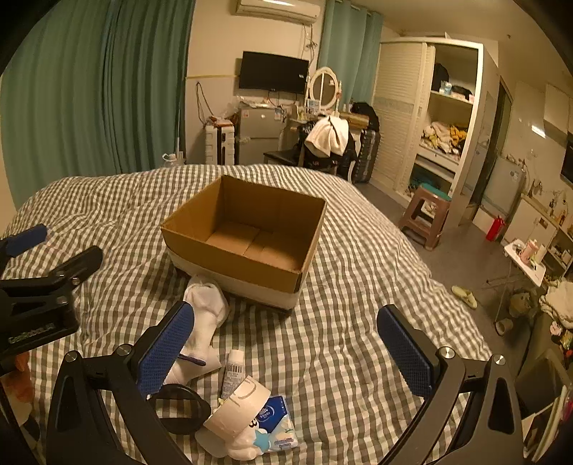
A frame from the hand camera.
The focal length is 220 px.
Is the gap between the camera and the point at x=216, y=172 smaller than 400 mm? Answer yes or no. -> no
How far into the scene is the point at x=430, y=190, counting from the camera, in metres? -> ~1.554 m
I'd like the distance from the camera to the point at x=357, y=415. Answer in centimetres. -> ~19.6 cm
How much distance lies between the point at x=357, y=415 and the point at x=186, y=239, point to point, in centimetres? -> ~32.1 cm
